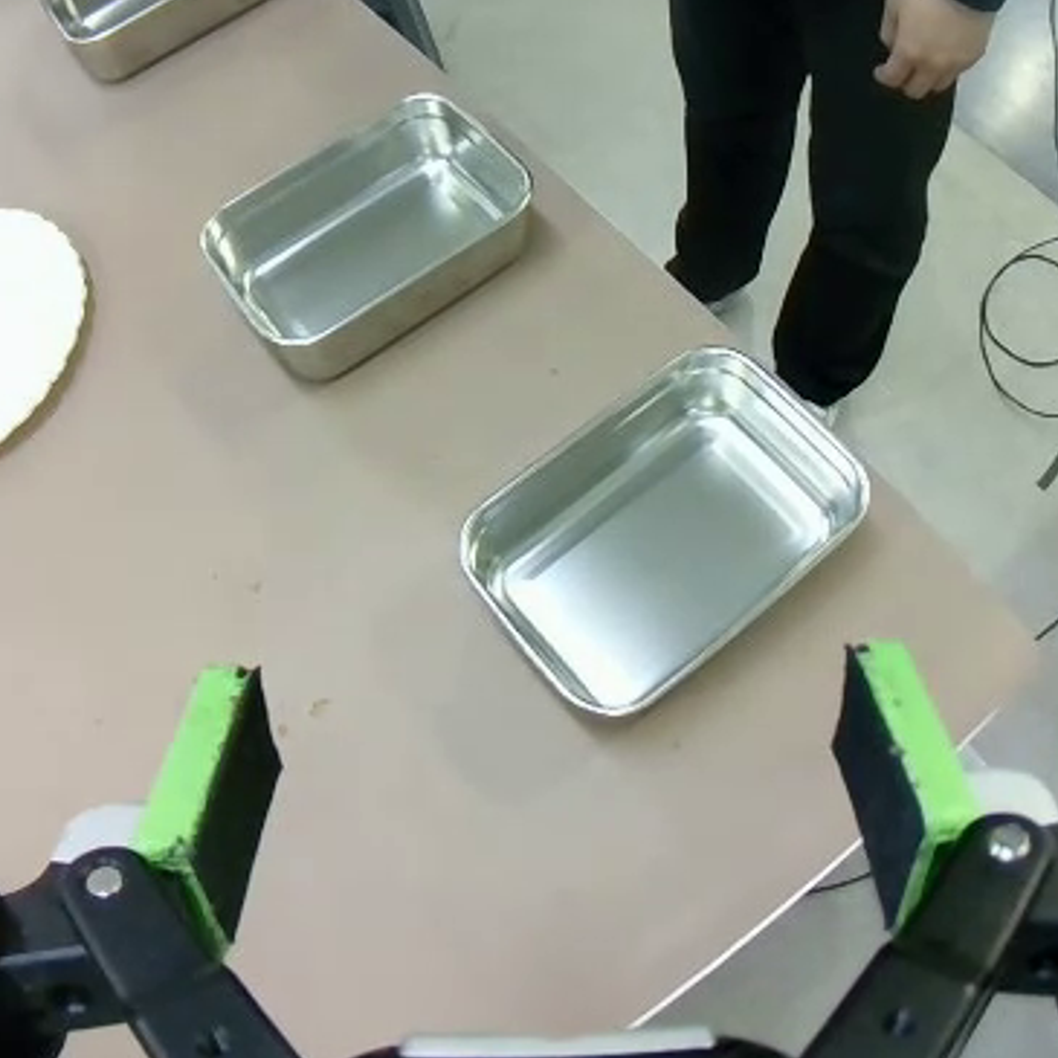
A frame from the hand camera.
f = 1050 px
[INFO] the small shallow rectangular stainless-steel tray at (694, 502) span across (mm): 133
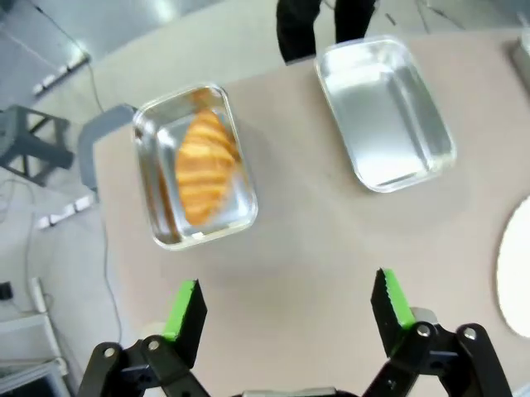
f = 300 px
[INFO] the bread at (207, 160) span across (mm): 70
